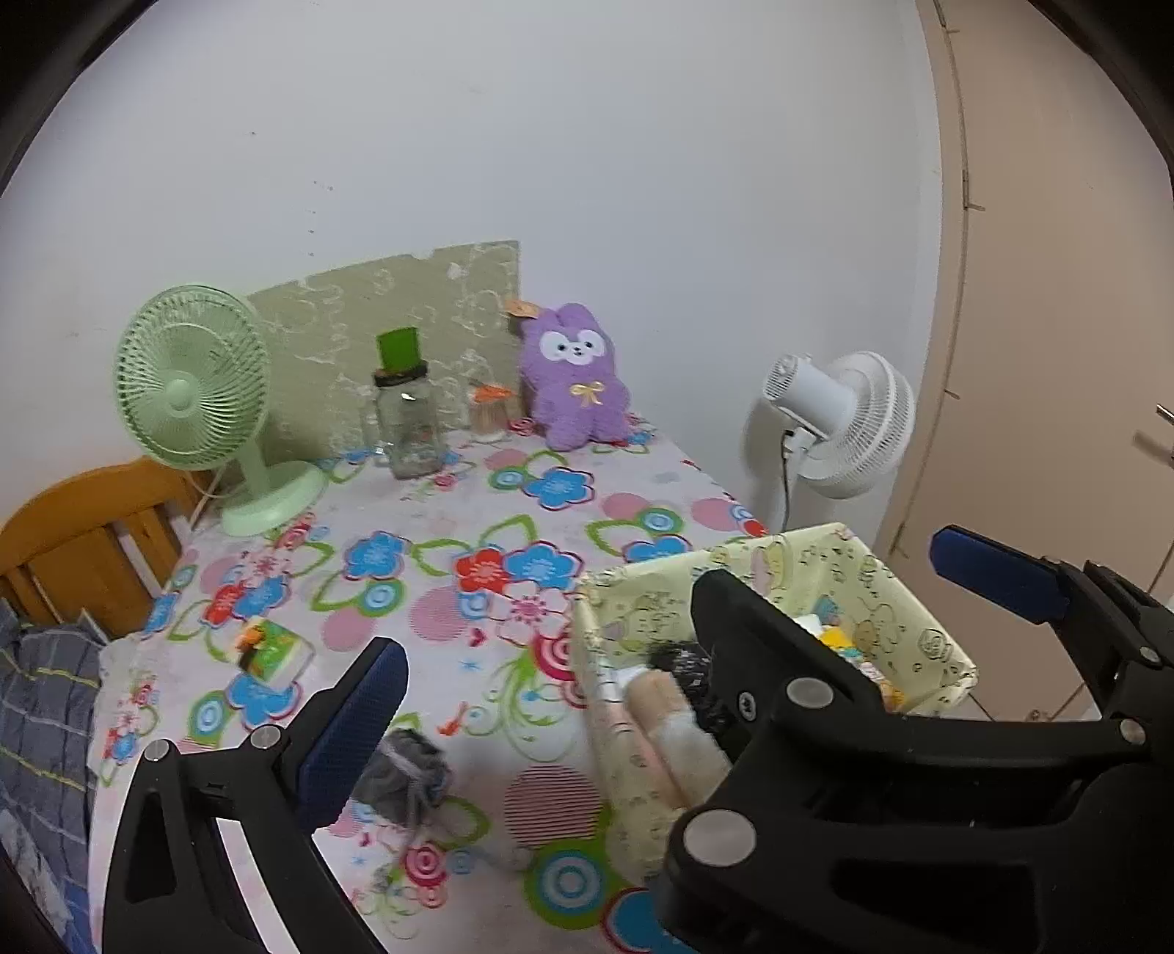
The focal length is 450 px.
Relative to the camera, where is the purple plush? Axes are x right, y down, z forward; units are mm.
(-31, -212, 585)
